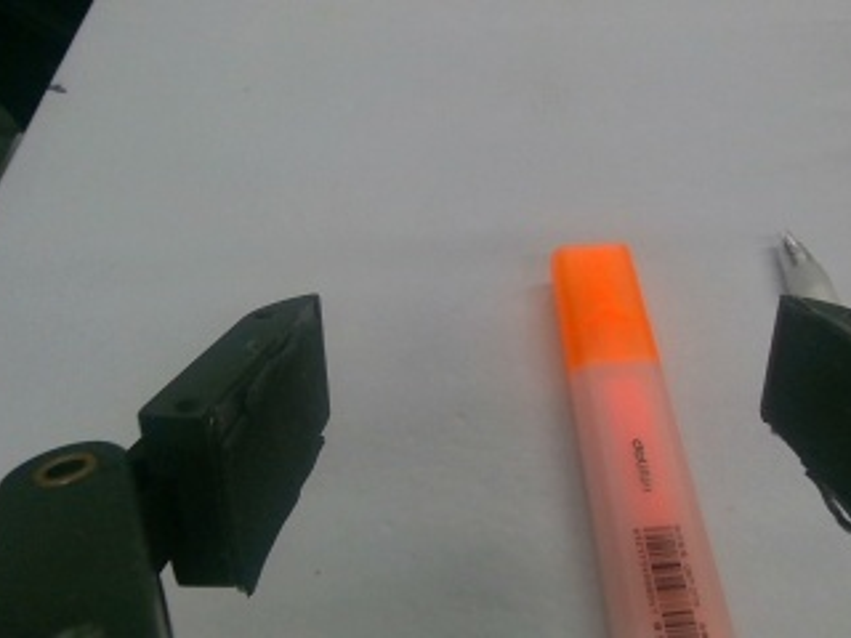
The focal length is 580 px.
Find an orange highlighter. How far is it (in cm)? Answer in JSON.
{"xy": [663, 604], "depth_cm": 12.1}
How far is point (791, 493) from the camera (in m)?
0.15
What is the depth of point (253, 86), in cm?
23.7
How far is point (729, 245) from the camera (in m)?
0.19
